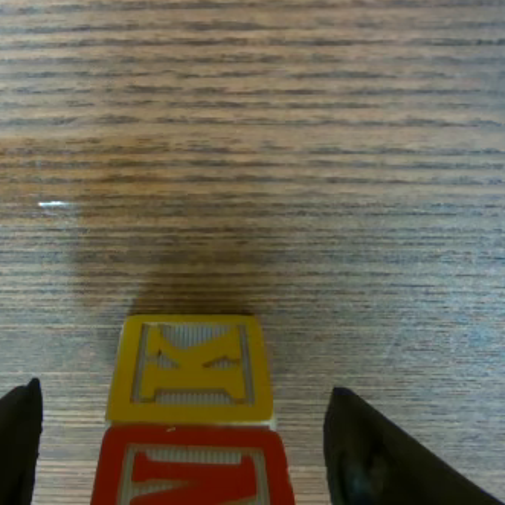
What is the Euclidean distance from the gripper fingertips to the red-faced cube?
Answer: About 1.7 centimeters
